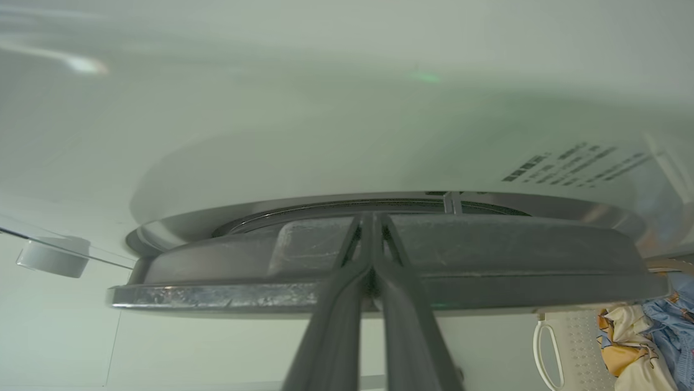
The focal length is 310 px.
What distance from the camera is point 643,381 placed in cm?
34.8

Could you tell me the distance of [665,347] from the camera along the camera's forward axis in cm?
33.8

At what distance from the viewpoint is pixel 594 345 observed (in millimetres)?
433

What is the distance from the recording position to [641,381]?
350 millimetres

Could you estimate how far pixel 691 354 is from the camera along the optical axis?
1.020 ft

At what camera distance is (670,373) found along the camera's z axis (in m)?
0.330

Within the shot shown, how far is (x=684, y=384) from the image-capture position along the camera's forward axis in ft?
1.012

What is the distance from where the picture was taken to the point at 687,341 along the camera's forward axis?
31.9 cm

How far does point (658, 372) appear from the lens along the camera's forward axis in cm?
33.8
